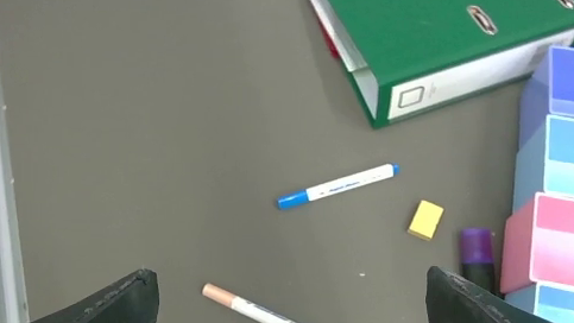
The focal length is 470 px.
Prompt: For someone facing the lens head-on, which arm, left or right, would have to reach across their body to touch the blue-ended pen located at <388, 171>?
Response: right

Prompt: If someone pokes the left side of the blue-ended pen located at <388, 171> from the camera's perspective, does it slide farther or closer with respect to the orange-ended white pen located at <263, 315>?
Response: farther

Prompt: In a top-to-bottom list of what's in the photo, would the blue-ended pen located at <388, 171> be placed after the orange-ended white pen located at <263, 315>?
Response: no

